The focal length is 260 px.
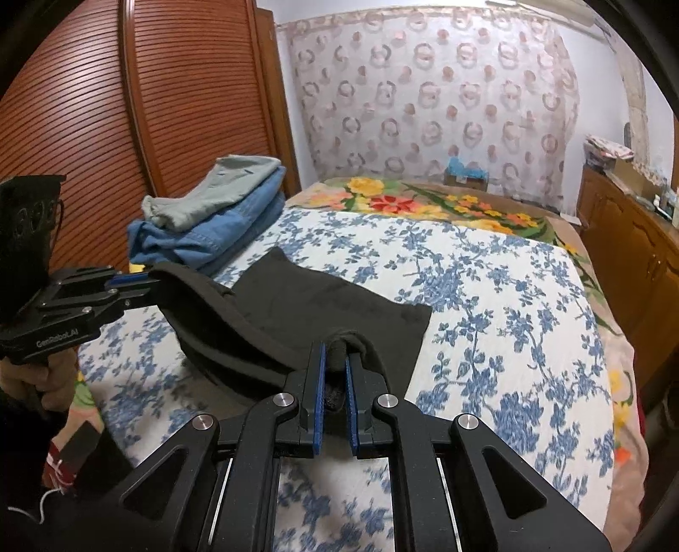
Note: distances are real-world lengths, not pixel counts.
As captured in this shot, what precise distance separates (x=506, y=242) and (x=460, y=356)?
232 mm

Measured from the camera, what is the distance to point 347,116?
6.010 feet

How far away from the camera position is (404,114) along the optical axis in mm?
1640

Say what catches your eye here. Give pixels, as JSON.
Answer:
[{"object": "slatted wardrobe", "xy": [85, 127]}]

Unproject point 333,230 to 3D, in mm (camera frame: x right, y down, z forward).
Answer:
(1, -82, 418)

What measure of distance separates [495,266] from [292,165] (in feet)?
7.293

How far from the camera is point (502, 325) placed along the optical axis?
224 mm

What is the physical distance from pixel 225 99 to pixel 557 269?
1.277 meters

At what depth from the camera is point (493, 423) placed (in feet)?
0.502

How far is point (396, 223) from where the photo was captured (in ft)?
1.349

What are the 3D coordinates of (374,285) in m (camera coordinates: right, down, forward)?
(0.048, 0.005, 0.301)

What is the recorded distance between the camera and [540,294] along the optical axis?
0.244 meters

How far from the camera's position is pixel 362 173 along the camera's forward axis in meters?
2.108

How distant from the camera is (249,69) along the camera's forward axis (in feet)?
3.023

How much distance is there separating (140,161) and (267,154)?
69.3cm

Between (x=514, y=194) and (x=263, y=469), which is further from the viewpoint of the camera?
(x=514, y=194)

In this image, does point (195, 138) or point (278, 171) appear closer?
point (278, 171)

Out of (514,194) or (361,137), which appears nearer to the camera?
(514,194)
